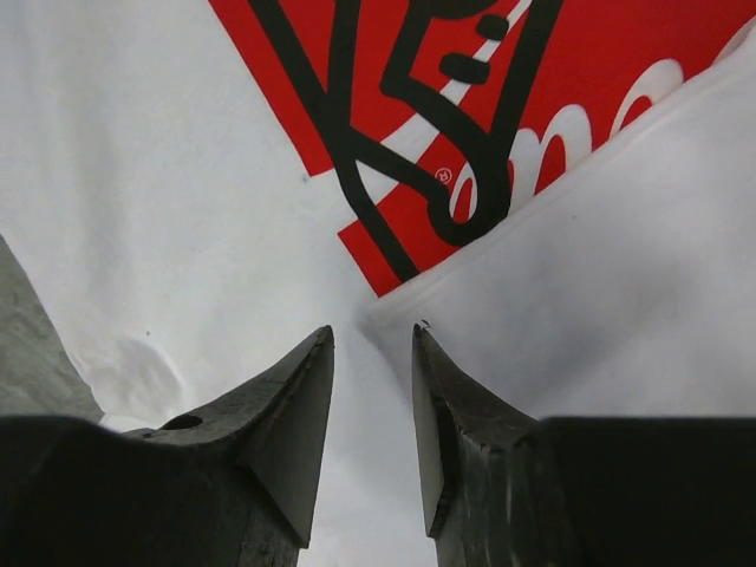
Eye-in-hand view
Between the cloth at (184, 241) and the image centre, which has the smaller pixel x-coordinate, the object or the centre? the object
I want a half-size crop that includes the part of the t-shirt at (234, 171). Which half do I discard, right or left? right
